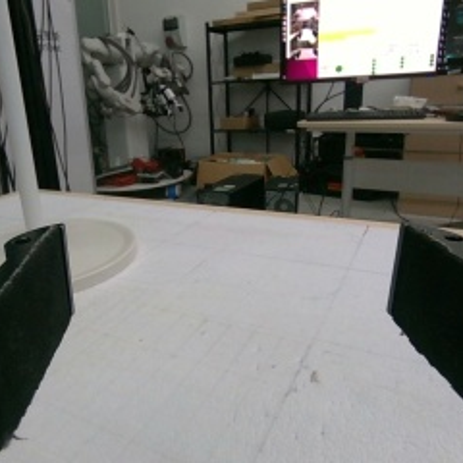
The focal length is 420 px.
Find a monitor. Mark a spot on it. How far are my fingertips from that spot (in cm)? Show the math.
Where the fingertips would meet: at (219, 263), depth ≈ 11.2 cm
Monitor: at (354, 39), depth ≈ 175.4 cm
Forward = object depth - fingertip depth = 175.4 - 11.2 = 164.2 cm
Right of the fingertips ≈ 70.1 cm
Down from the fingertips ≈ -82.3 cm
Distance = √(forward² + right² + down²) = √(164.2² + 70.1² + (-82.3)²) = 196.6 cm
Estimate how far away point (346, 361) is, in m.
0.254
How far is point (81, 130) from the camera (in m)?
2.371
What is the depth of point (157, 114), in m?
3.232
